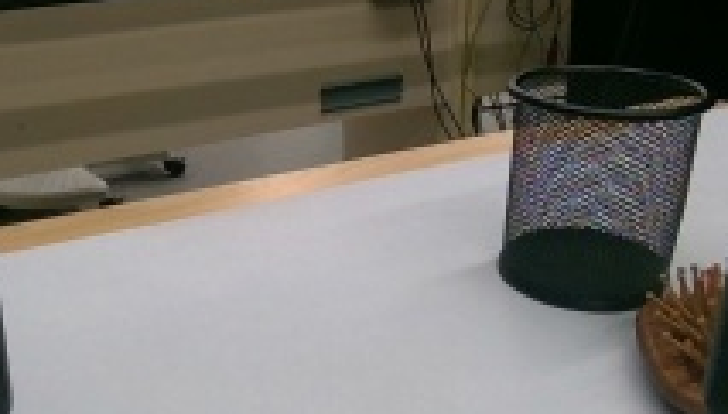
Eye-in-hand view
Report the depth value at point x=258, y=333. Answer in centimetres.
That's 34 centimetres.
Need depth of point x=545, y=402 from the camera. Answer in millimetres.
Maybe 301 millimetres.
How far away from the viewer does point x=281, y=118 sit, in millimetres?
Close to 1636 millimetres.
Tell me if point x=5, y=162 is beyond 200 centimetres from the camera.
no
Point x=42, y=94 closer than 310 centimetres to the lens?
yes
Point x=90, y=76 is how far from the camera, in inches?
Somewhere near 55 inches.
